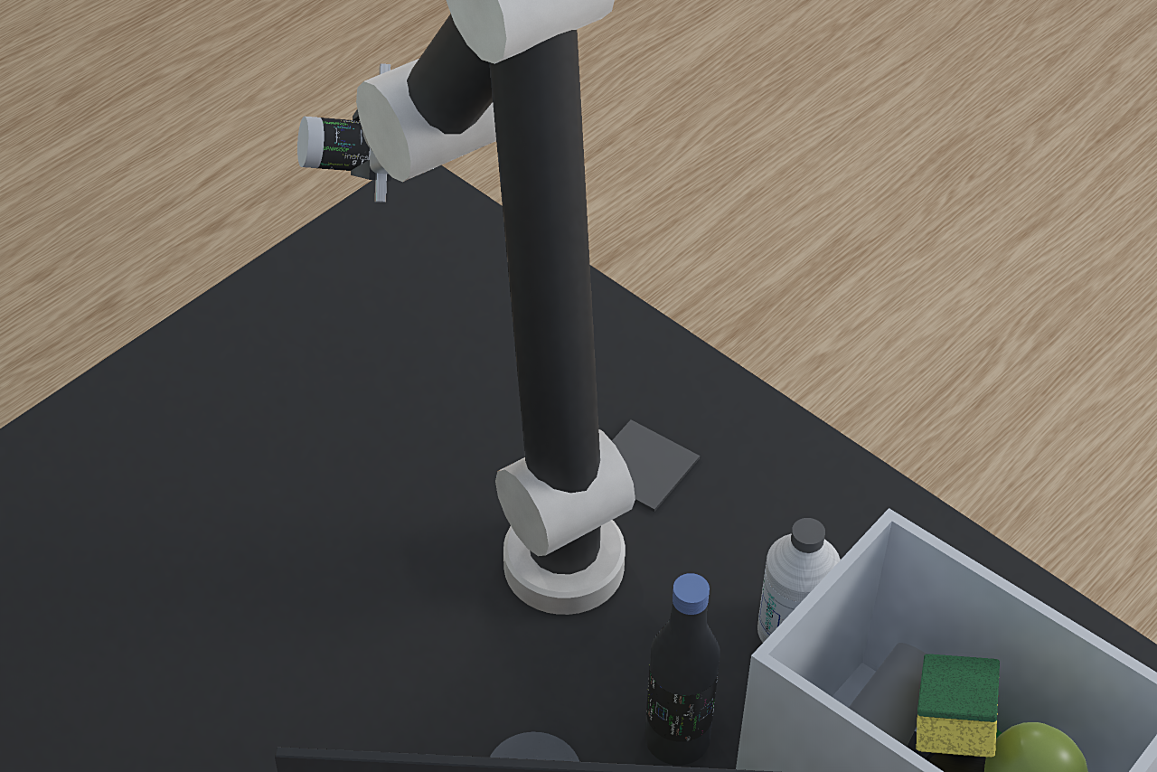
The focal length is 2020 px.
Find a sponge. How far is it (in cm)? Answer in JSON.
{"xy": [958, 705], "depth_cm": 162.5}
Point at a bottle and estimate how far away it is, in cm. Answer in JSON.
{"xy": [682, 677], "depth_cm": 172.4}
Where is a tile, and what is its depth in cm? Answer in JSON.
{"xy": [653, 463], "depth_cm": 205.7}
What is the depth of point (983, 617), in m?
1.734
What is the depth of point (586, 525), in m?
1.857
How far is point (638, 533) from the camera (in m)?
2.003
